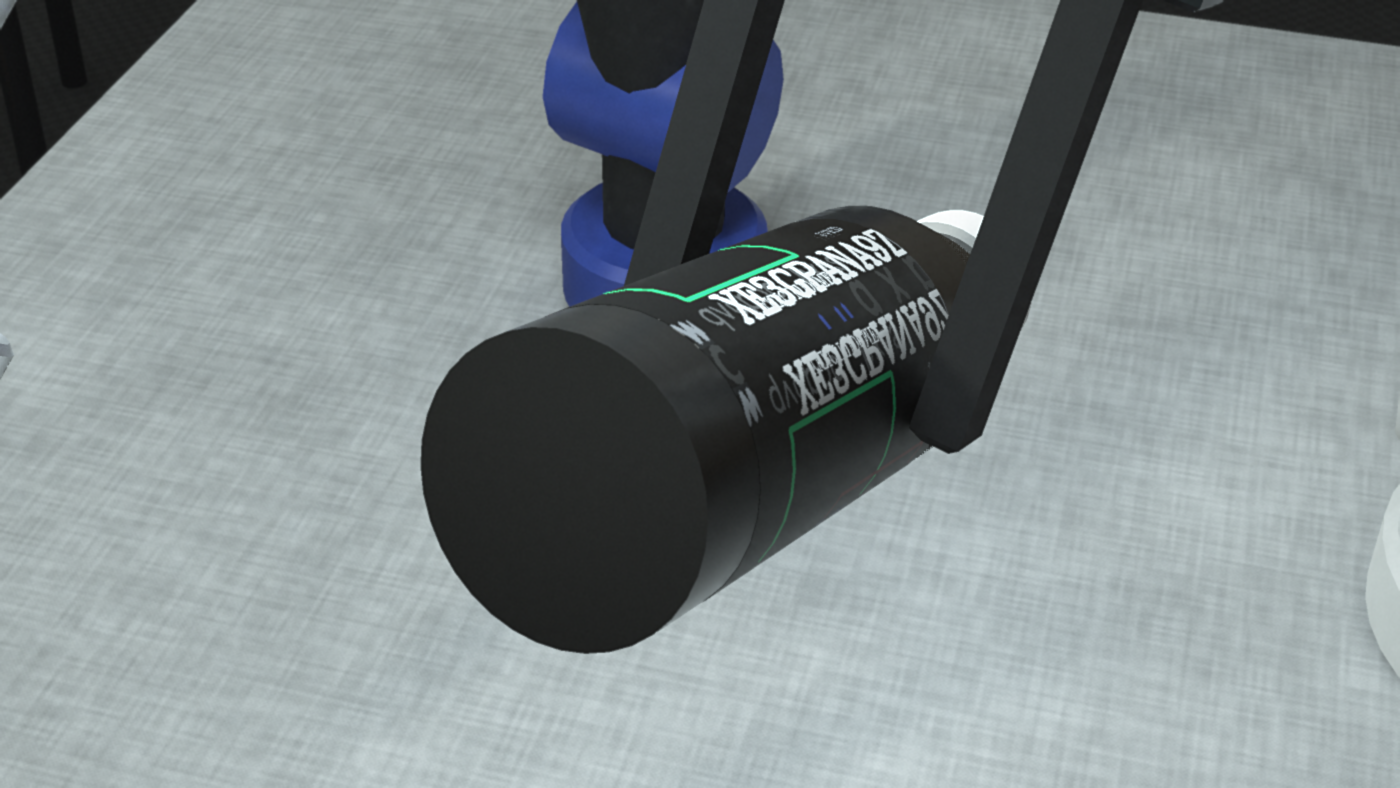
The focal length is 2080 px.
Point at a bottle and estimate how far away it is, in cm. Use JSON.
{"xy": [687, 422], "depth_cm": 27.3}
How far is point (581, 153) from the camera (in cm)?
91.5
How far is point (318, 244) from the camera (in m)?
0.859
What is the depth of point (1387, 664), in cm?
67.8
